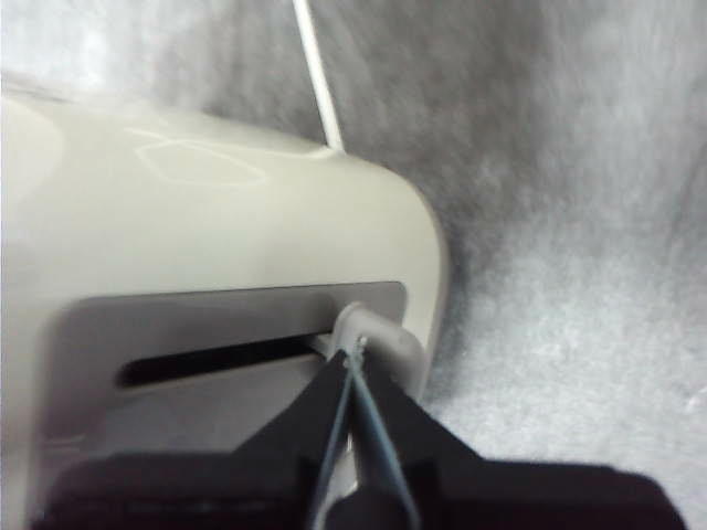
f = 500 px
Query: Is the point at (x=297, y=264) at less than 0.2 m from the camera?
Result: yes
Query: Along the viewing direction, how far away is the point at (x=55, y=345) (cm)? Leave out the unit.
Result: 9.2
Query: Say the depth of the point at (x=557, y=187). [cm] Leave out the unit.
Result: 18.1
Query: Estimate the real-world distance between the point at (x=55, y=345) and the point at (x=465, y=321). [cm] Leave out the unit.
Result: 15.1
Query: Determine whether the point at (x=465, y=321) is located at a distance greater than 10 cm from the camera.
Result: yes
